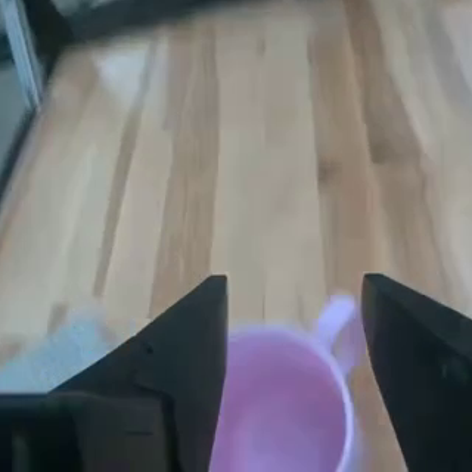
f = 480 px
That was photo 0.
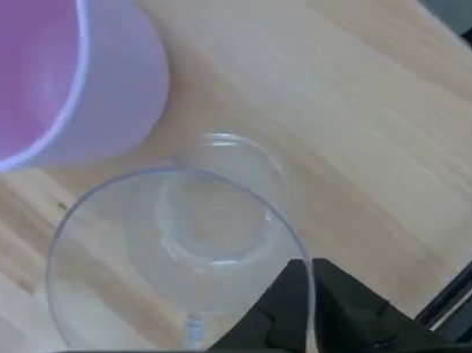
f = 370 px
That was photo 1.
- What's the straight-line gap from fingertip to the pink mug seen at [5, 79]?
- 17 cm, roughly.
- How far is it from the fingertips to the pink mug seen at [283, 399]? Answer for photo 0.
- 18 cm from the fingertips.
